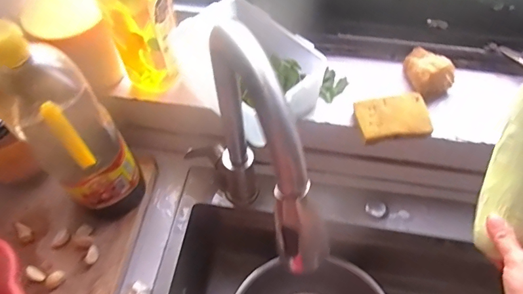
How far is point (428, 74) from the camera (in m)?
0.606
